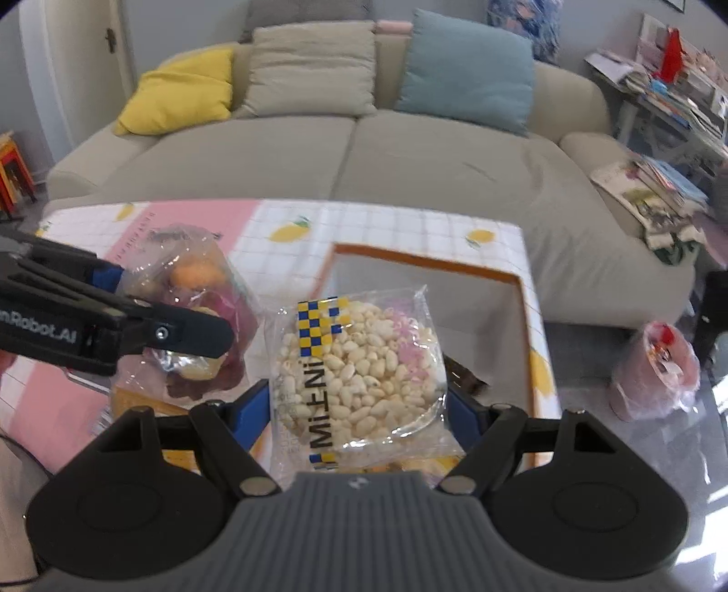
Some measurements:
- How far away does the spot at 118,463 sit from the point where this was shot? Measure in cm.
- approximately 5.3 centimetres
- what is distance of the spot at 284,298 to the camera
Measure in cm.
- approximately 45.0 centimetres
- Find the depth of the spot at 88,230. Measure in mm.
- approximately 575 millimetres
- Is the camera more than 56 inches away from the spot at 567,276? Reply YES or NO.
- NO
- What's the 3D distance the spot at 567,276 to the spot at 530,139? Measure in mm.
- approximately 496 millimetres
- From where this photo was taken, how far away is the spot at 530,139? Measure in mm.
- approximately 859 millimetres
